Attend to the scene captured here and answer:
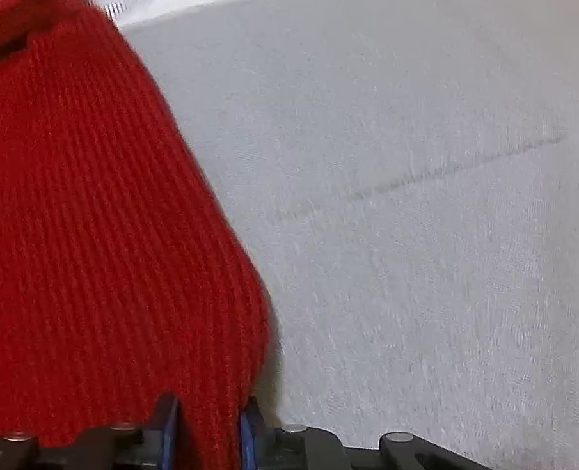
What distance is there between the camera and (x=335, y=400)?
0.18 meters

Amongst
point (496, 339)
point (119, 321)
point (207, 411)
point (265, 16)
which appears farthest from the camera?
point (265, 16)

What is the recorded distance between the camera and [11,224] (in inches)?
7.49

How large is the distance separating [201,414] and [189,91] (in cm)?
20.1

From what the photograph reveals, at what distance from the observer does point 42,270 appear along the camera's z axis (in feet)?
0.58

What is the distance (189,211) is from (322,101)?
0.385ft

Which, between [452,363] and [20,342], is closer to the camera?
[20,342]

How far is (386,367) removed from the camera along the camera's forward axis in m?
0.18

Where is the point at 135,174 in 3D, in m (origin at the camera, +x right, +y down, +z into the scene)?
(-0.067, -0.028, 0.204)

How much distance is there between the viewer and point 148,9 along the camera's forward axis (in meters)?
0.34

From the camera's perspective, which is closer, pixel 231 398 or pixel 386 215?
pixel 231 398

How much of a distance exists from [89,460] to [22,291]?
12.4 cm

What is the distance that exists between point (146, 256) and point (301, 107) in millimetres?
134

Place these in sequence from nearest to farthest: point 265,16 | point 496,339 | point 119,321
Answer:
point 119,321, point 496,339, point 265,16

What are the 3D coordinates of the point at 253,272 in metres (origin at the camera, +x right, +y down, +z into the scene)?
(-0.014, 0.015, 0.190)

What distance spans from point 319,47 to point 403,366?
0.21 metres

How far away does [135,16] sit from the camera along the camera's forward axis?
33.5 cm

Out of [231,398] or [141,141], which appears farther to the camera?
[141,141]

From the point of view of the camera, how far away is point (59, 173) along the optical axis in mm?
205

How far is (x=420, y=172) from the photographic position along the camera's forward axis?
23.9 cm

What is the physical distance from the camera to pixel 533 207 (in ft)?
0.74

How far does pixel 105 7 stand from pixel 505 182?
1.080 ft

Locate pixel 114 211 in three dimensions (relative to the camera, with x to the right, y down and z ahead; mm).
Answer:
(-73, -11, 193)
